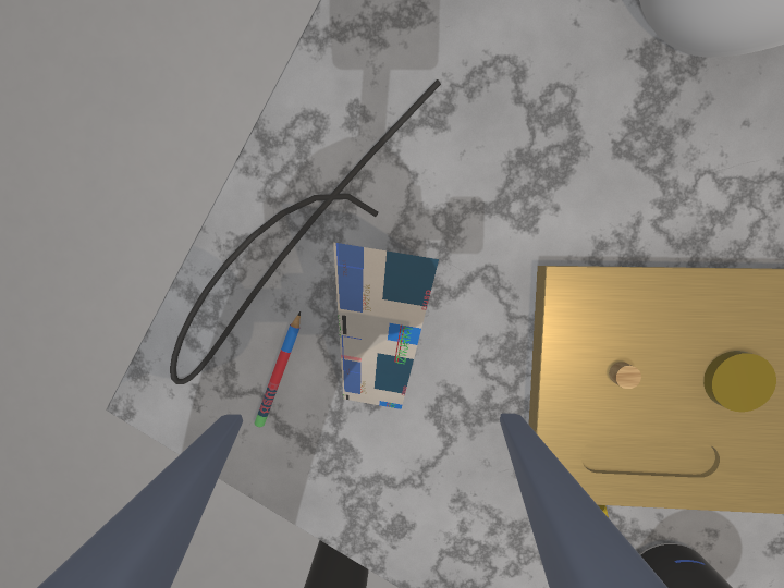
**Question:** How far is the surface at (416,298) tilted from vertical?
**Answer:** 48°

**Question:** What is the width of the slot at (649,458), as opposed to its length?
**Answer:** 0.027 m

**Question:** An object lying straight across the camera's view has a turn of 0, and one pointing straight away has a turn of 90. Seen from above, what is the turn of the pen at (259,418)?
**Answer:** 69°

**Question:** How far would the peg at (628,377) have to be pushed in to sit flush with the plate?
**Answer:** 0.009 m

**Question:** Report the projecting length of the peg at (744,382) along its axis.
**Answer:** 0.007 m

